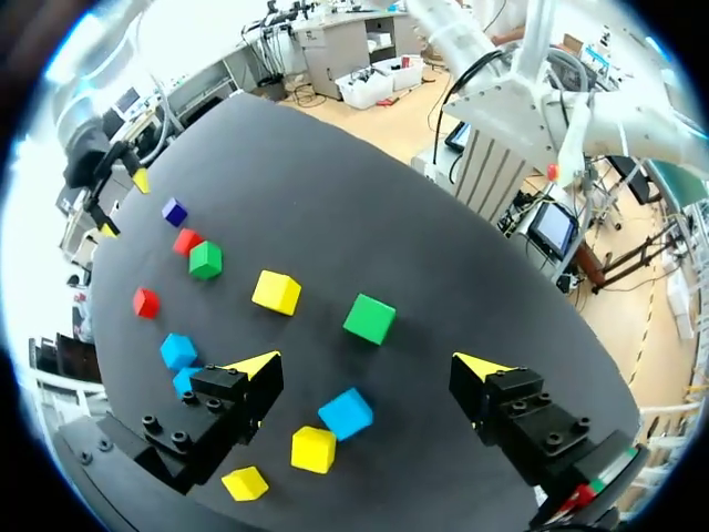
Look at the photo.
The camera is separated from the yellow cube at (314, 448) by 14.0cm.
Relative to the camera, the blue cube at (347, 412) sits at a depth of 15.0cm.
Measured in 3D, the distance from the yellow cube at (314, 448) to the blue cube at (347, 412) is 4.3cm.
